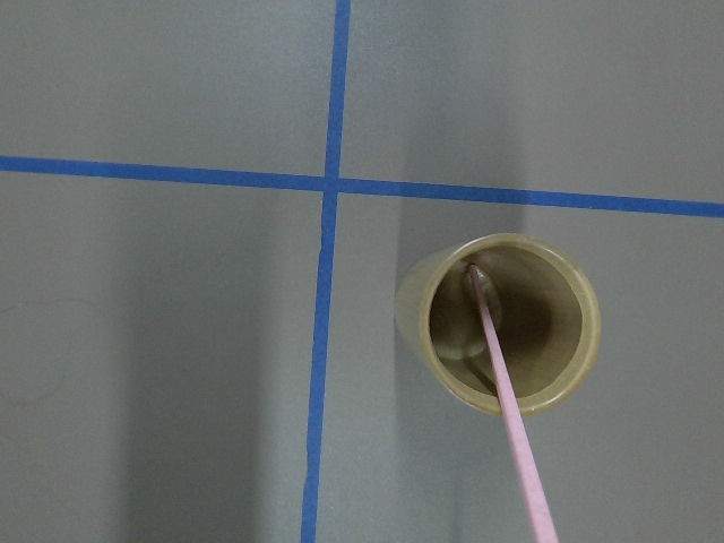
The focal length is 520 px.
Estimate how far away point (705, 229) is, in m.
0.367
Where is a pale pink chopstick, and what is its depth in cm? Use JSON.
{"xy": [539, 514], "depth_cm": 16.8}
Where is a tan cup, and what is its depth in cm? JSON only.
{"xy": [541, 296], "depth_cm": 28.2}
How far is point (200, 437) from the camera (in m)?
0.354
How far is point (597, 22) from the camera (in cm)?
36.6
